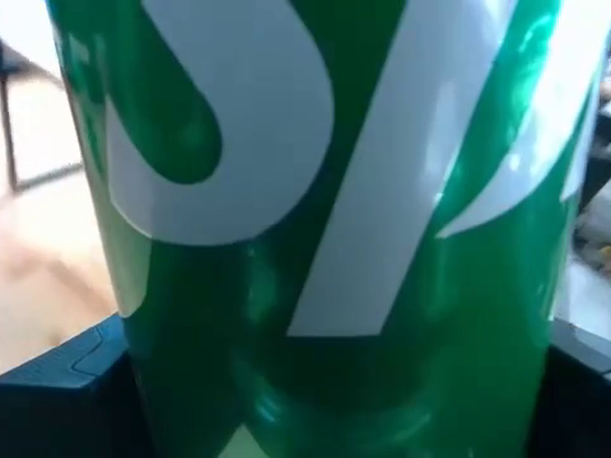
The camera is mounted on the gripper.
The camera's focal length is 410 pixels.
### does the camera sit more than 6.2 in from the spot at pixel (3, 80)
Yes.

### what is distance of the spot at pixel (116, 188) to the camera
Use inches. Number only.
2.1

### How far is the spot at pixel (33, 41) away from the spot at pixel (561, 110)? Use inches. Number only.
28.9

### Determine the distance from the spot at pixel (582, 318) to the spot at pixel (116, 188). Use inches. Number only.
93.3

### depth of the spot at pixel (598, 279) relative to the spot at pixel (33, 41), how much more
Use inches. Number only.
67.3

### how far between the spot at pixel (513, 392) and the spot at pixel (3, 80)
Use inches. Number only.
16.9

